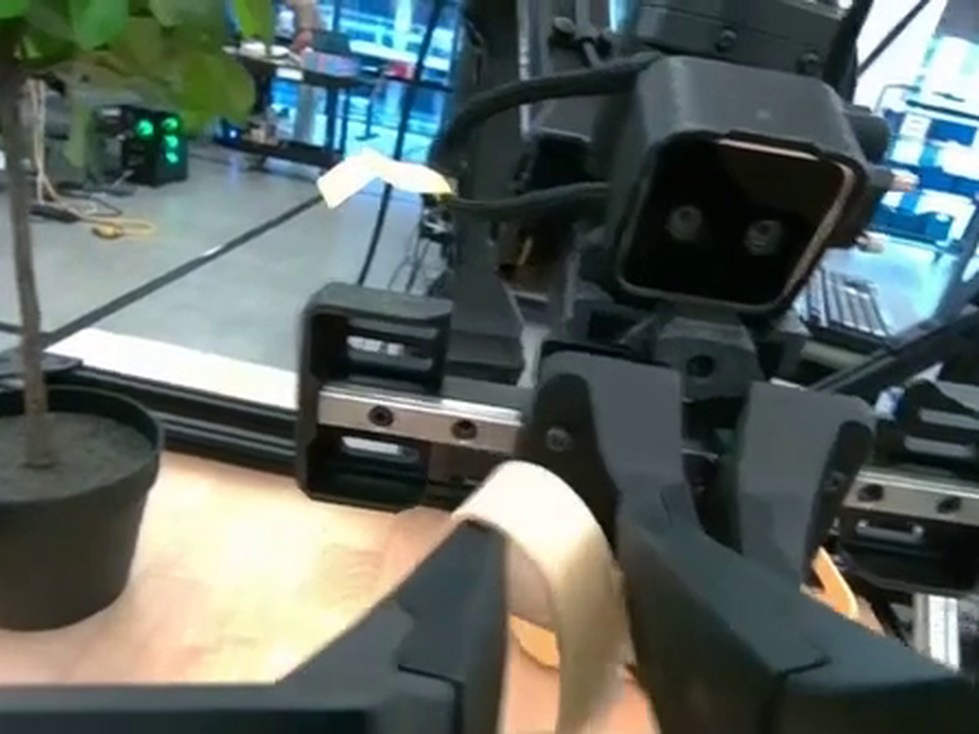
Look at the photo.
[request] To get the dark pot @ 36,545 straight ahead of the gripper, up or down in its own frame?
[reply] Down.
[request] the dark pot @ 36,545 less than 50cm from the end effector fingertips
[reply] Yes.
